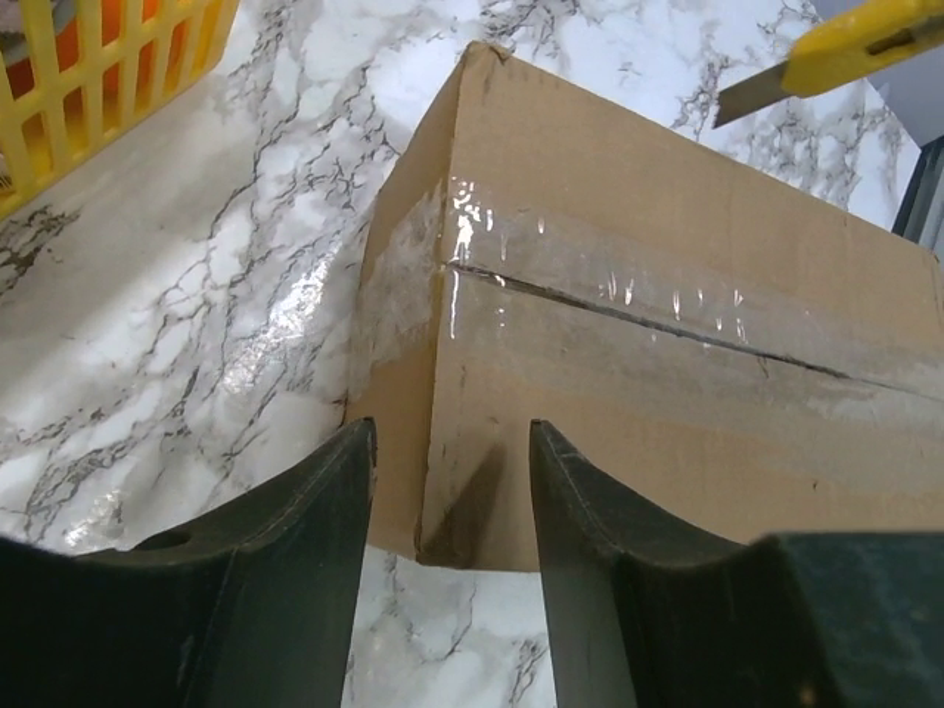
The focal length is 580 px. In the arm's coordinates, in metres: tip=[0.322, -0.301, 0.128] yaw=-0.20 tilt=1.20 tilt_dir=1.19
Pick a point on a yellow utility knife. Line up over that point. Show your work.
Yellow utility knife: pixel (882, 33)
Spot straight below the gripper: (444, 436)
Gap right in the picture ~ 0.065 m
Gap up in the picture ~ 0.079 m
Picture right, in the arm's axes = (cos(yaw), sin(yaw)) = (cos(-0.20), sin(-0.20)) = (0.980, -0.199)
Picture up, in the arm's axes = (-sin(yaw), cos(yaw)) = (0.199, 0.980)
Move = gap right * picture right + gap up * picture up = 0.065 * (0.980, -0.199) + 0.079 * (0.199, 0.980) = (0.079, 0.064) m
New position = tip + move = (0.322, -0.301) + (0.079, 0.064) = (0.401, -0.237) m
Length of the move = sqrt(0.079**2 + 0.064**2) = 0.102 m
Lined up already (within 0.02 m)? 0.102 >= 0.02, so no
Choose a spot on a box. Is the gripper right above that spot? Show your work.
Box: pixel (578, 269)
Spot straight below the gripper: (444, 436)
Gap right in the picture ~ 0.045 m
Gap up in the picture ~ 0.057 m
Picture right, in the arm's axes = (cos(yaw), sin(yaw)) = (cos(-0.20), sin(-0.20)) = (0.980, -0.199)
Picture up, in the arm's axes = (-sin(yaw), cos(yaw)) = (0.199, 0.980)
Move = gap right * picture right + gap up * picture up = 0.045 * (0.980, -0.199) + 0.057 * (0.199, 0.980) = (0.055, 0.047) m
New position = tip + move = (0.322, -0.301) + (0.055, 0.047) = (0.377, -0.254) m
Length of the move = sqrt(0.055**2 + 0.047**2) = 0.072 m
Lined up (within 0.02 m)? 0.072 >= 0.02, so no
